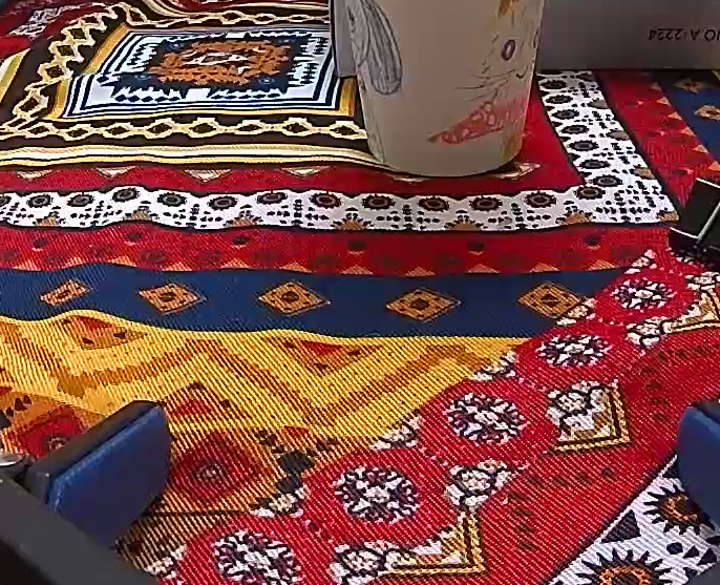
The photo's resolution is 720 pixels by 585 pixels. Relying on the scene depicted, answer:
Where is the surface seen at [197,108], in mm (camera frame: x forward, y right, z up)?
(298, -64, 71)

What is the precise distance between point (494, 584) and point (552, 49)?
23.9 cm

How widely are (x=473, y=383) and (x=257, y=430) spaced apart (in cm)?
4.8

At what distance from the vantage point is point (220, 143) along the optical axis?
0.276 metres

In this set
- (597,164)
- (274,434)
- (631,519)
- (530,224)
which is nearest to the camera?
(631,519)

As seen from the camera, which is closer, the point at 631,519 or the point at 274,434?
the point at 631,519

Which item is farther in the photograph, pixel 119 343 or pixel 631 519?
pixel 119 343

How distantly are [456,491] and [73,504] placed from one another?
0.243ft

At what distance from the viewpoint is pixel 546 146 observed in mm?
265

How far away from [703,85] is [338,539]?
25.4 cm

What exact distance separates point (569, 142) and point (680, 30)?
9.3cm

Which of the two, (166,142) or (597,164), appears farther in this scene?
(166,142)

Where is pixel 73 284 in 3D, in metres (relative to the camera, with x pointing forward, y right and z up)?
(0.208, -0.079, 0.001)

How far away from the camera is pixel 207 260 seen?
0.707ft

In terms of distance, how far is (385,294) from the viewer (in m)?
0.200

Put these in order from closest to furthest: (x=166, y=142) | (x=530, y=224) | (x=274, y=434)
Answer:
(x=274, y=434), (x=530, y=224), (x=166, y=142)

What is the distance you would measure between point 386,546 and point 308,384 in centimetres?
4.6

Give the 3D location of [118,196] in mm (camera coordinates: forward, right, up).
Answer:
(244, -79, 30)

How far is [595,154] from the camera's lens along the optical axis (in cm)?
25.7

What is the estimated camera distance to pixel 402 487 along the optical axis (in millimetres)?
151

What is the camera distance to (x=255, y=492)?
152 mm

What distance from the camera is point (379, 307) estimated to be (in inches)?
7.75

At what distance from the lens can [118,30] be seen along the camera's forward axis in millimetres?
371
